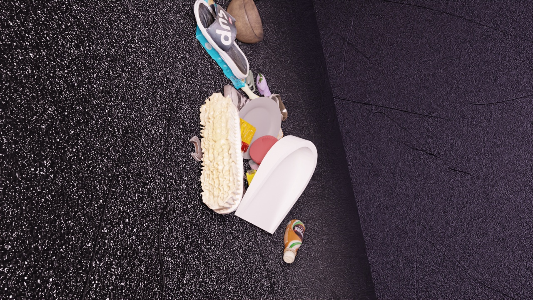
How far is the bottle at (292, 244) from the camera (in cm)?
118.5
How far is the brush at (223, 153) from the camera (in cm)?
82.1
